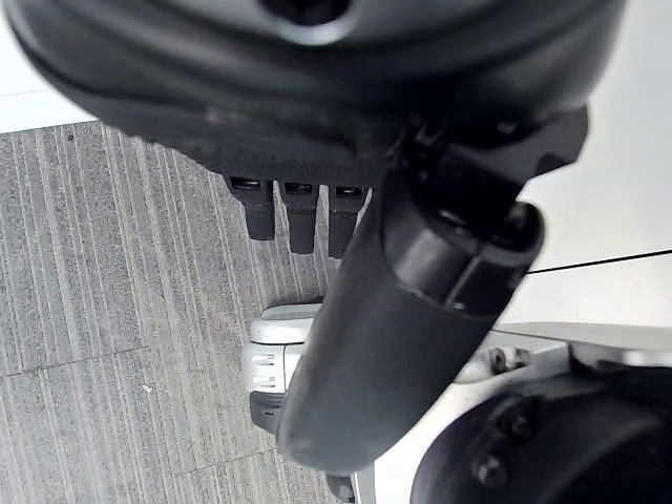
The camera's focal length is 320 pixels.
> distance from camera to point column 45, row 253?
approximately 57.3cm
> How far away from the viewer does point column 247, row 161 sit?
approximately 7.0cm
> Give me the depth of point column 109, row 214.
approximately 59.6cm
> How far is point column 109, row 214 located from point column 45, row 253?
approximately 12.7cm
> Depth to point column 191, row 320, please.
approximately 60.0cm
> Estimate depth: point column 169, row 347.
approximately 58.9cm
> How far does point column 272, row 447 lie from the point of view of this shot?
approximately 59.8cm
